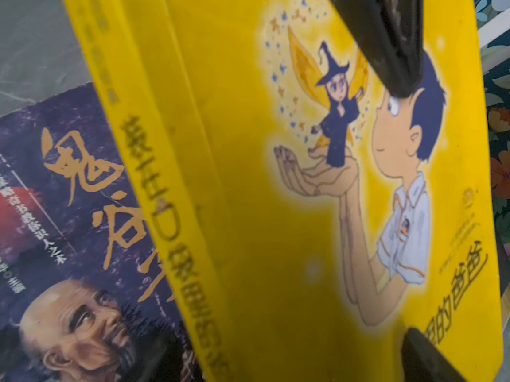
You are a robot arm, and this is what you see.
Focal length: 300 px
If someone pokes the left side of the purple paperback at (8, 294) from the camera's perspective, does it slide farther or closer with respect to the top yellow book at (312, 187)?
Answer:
closer
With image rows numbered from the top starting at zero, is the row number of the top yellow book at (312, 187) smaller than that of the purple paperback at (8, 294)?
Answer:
yes
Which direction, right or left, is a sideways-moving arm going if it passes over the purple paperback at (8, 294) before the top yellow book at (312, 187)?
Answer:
right
